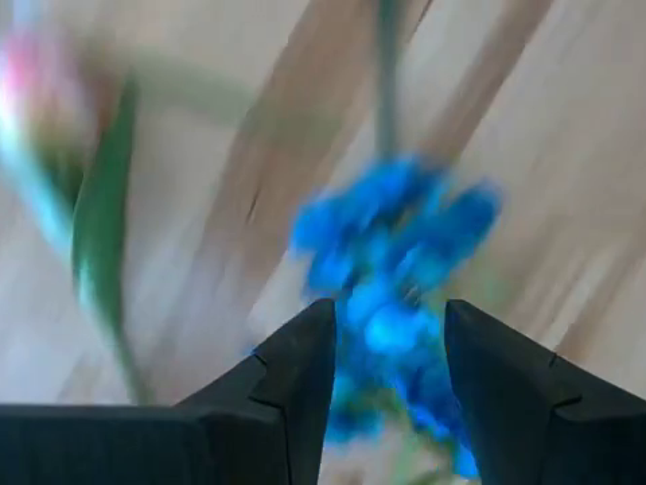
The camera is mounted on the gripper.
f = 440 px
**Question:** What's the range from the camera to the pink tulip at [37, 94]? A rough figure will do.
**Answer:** 19 centimetres

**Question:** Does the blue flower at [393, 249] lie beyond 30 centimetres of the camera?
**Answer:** no

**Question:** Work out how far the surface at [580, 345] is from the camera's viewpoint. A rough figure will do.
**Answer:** 20 centimetres

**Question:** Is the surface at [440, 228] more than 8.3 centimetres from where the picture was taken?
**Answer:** yes

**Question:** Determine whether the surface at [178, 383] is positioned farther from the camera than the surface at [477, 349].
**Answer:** yes

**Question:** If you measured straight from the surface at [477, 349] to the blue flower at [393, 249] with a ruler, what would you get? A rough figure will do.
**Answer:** 9 centimetres

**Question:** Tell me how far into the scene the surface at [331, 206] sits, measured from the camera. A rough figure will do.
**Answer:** 18 centimetres

